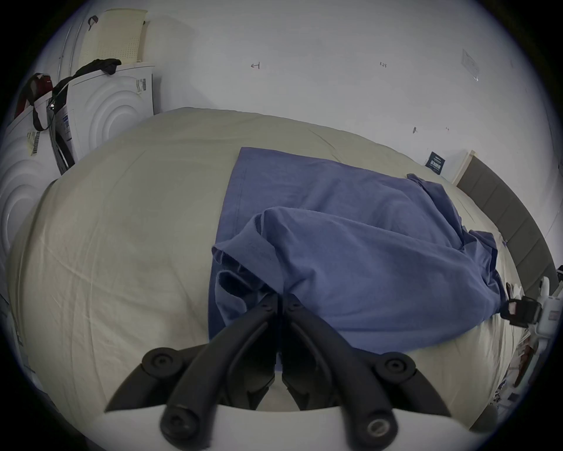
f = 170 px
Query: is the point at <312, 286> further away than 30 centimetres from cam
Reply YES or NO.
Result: NO
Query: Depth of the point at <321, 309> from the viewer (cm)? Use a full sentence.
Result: In this image, the depth of the point at <321, 309> is roughly 12.2 centimetres.
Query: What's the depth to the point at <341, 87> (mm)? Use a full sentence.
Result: The distance from the camera to the point at <341, 87> is 626 millimetres.
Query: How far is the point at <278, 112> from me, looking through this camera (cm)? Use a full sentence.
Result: The point at <278, 112> appears at a camera distance of 76.2 centimetres.
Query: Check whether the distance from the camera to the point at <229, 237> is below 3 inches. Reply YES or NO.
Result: NO
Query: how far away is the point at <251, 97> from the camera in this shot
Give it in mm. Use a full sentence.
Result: From the viewpoint of this photo, the point at <251, 97> is 709 millimetres away.
